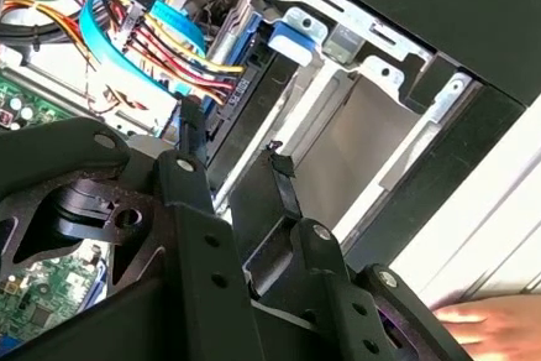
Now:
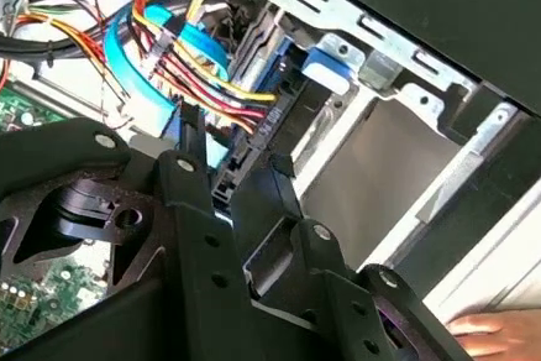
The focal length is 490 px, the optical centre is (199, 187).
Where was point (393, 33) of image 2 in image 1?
[351, 6]
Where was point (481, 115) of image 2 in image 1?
[437, 85]
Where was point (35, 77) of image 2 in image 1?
[23, 63]
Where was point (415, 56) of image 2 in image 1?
[373, 27]
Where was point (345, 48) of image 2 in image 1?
[308, 22]
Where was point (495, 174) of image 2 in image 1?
[452, 142]
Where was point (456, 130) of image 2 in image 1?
[415, 100]
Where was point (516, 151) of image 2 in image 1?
[471, 119]
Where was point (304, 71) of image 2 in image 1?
[270, 43]
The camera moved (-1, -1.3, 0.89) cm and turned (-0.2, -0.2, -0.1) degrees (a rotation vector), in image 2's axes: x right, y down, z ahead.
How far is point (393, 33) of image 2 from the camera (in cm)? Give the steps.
Match in image 1: (351, 6)
Lens distortion: small
Corrected for the turn = (351, 6) rotated by (0.2, 0.2, 0.1) degrees = (353, 4)
Shift in x = 353 - 393 = -40 px
Pixels from centre = 353 - 199 = 154 px
Depth = (focal length * move right - pixels from centre * move ahead) / shift = (490 * (-1) - 154 * 0.89) / (-40) = (-490 - 137.06) / (-40) = -627.06 / (-40) = 15.7 cm
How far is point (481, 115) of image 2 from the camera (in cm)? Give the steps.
Match in image 1: (437, 85)
Lens distortion: small
Corrected for the turn = (437, 85) rotated by (0.2, 0.2, 0.1) degrees = (439, 83)
Shift in x = 439 - 481 = -42 px
Pixels from centre = 439 - 199 = 240 px
Depth = (focal length * move right - pixels from centre * move ahead) / shift = (490 * (-1) - 240 * 0.89) / (-42) = (-490 - 213.6) / (-42) = -703.6 / (-42) = 16.8 cm
